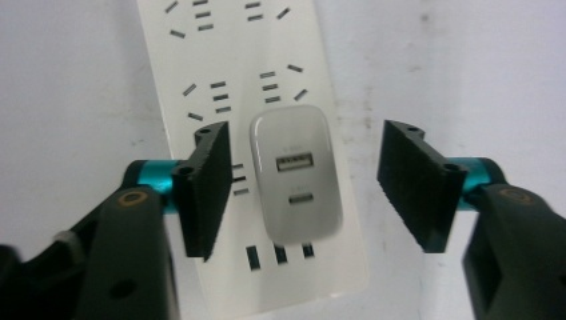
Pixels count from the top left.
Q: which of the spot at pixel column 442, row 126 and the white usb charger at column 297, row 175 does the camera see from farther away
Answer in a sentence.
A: The spot at pixel column 442, row 126 is deeper.
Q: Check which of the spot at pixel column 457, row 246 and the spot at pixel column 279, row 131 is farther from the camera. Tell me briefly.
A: The spot at pixel column 457, row 246, by depth.
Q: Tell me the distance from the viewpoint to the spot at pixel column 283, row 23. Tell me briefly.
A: 5.7 inches.
